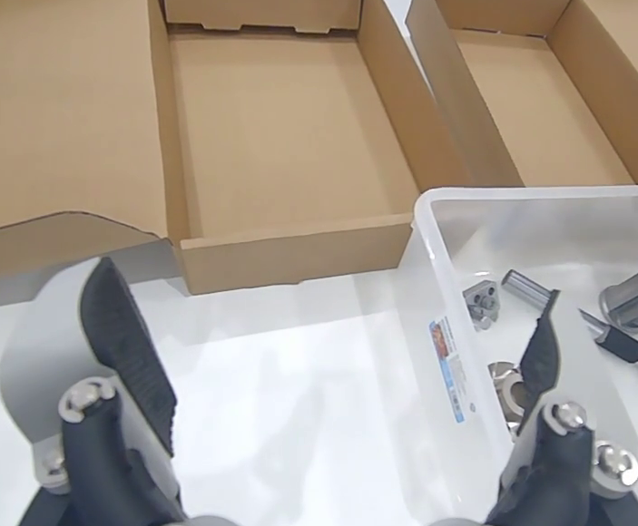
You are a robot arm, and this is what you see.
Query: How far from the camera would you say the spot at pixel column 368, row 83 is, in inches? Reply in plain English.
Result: The spot at pixel column 368, row 83 appears at a camera distance of 17.7 inches.
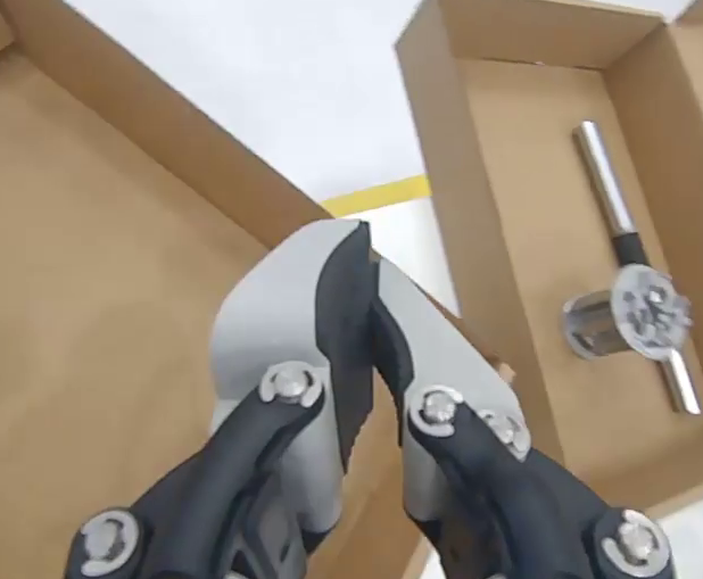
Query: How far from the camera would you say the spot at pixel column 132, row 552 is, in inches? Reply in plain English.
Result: The spot at pixel column 132, row 552 appears at a camera distance of 2.9 inches.
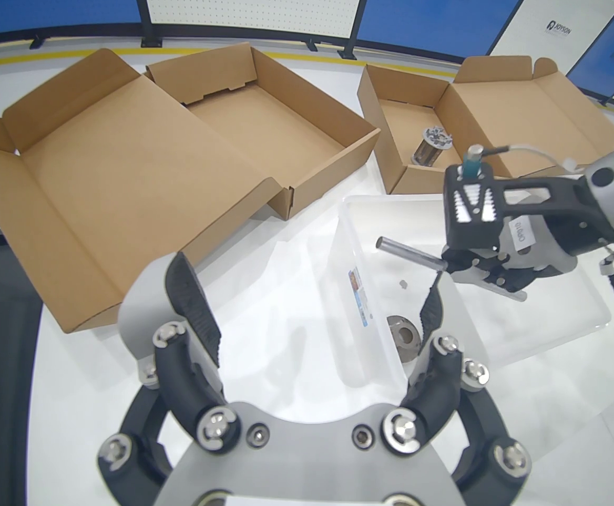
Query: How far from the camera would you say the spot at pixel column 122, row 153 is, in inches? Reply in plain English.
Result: The spot at pixel column 122, row 153 appears at a camera distance of 12.0 inches.
